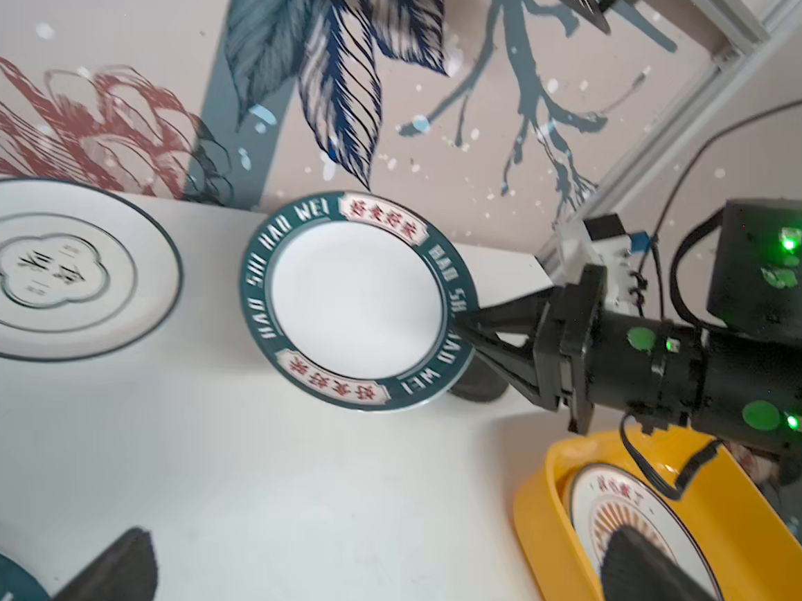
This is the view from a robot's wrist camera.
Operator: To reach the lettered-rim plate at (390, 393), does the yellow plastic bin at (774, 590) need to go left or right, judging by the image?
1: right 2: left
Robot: 2
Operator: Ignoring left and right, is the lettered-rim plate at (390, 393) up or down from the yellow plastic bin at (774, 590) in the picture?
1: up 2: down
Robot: 1
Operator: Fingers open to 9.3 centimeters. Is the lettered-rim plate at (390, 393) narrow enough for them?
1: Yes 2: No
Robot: 2
